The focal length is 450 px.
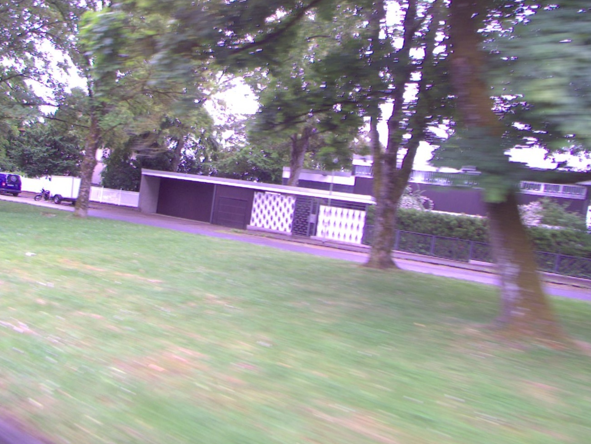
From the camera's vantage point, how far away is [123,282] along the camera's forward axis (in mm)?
7519

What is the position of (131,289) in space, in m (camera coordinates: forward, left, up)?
(6.99, 2.59, -1.02)

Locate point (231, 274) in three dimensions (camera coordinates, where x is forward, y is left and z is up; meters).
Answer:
(9.96, 1.43, -1.12)

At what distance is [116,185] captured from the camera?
3783cm

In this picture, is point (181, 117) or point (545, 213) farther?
point (545, 213)

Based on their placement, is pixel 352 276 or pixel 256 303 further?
pixel 352 276

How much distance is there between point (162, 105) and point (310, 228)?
1018 inches

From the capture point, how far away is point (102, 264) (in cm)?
919

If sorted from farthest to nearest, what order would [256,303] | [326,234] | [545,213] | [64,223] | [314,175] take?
[314,175] > [326,234] > [545,213] > [64,223] > [256,303]

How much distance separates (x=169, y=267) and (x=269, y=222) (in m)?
21.5

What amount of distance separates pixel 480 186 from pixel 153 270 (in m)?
6.35

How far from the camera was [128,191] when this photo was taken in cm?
3731

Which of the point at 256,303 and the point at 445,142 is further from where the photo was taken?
the point at 256,303

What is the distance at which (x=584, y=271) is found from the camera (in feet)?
75.8

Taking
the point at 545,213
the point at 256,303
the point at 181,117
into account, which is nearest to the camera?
the point at 181,117

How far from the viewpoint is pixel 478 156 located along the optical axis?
5.63m

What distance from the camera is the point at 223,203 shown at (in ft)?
108

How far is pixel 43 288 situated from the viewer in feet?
20.9

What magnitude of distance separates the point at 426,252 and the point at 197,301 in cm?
2183

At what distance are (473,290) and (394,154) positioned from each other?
4.47 metres

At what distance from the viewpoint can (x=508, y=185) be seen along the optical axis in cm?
537

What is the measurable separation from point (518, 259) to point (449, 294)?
463 cm

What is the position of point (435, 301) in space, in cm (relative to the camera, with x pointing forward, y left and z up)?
(954, -294, -161)
